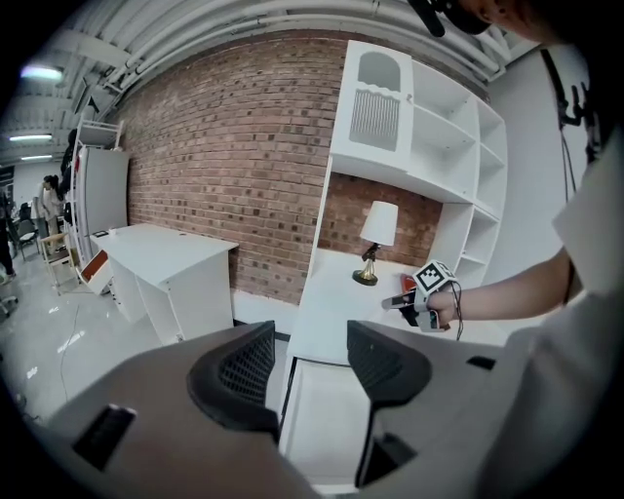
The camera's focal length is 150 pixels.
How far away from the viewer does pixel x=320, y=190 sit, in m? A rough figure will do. 0.82m
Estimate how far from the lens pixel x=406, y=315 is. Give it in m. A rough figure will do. 0.32m
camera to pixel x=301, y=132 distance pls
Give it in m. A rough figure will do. 0.73m
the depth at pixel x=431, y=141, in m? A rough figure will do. 0.58m
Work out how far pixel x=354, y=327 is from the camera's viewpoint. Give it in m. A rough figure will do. 0.09m
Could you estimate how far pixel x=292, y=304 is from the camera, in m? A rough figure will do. 1.06m
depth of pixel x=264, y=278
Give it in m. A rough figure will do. 1.02m
